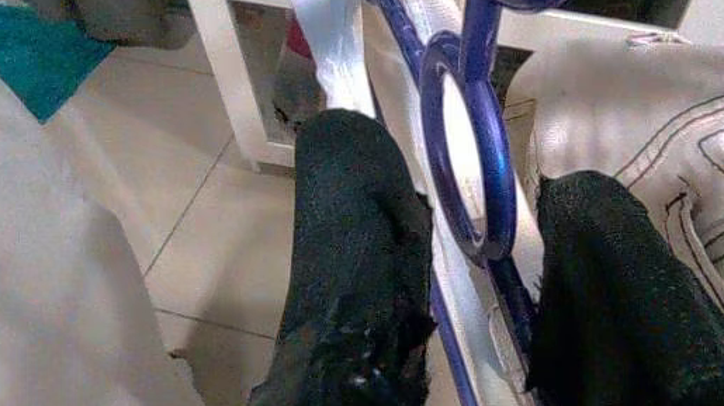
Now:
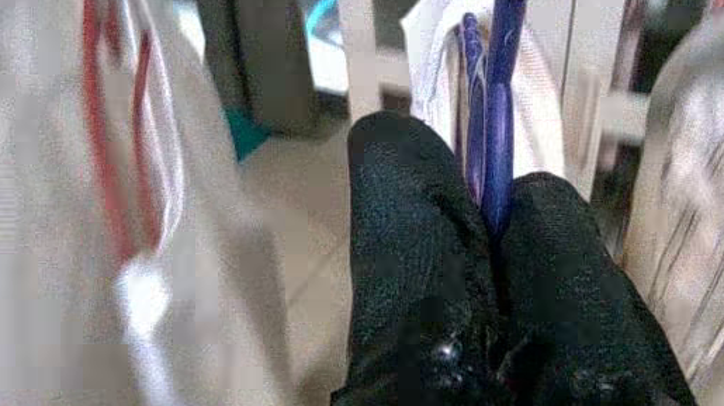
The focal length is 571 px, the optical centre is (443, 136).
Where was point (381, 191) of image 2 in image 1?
on the gripper
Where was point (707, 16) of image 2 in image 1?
out of view
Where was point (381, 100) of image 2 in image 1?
[231, 14]
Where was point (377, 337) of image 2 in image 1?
on the gripper
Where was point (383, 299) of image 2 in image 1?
on the gripper
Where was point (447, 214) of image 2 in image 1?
on the gripper
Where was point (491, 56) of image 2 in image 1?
on the gripper
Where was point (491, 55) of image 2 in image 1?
on the gripper
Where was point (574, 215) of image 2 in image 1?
on the gripper
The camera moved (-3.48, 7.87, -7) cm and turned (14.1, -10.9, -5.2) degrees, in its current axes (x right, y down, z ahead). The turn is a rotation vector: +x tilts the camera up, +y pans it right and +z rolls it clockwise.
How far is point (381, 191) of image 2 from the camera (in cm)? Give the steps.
Match in image 1: it moves with the camera, so can't triangulate
Estimated depth ≈ 7.2 cm
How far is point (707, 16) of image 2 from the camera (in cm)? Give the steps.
Match in image 1: out of view, so can't triangulate
Estimated depth ≈ 75.8 cm
